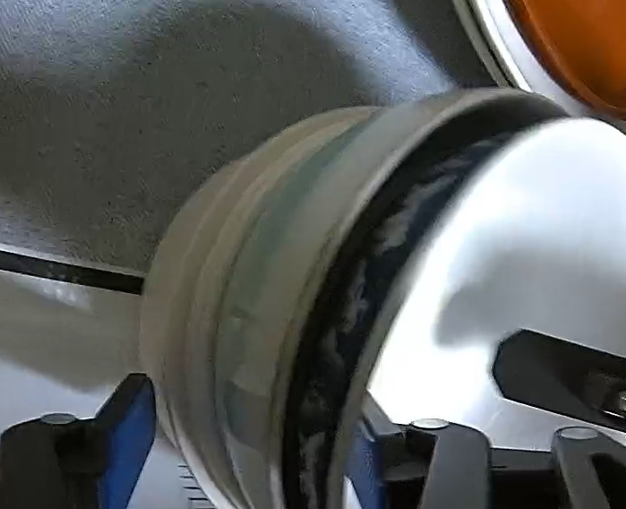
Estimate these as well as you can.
Range to the spot at x=94, y=255?
Answer: 170 millimeters
in the picture how much farther away the spot at x=257, y=135 is than the spot at x=381, y=281
Answer: 91 millimeters
Tell me the distance from the viewpoint to the spot at x=341, y=377.
Answer: 102 millimeters
Measure the straight-line distance from the spot at x=94, y=255 to the spot at x=341, y=377.
Answer: 93 millimeters
Say the depth of the spot at x=328, y=328.
Answer: 105 millimeters
Give an estimate of the distance between the spot at x=86, y=116 and the spot at x=434, y=308.
Answer: 102 millimeters
Would you say the spot at x=86, y=116 lies more than 80 millimeters from where the camera is? Yes or no?
Answer: Yes
I need to know if the spot at x=434, y=308 is closer than 130 millimeters to the camera. Yes or no?
Answer: No
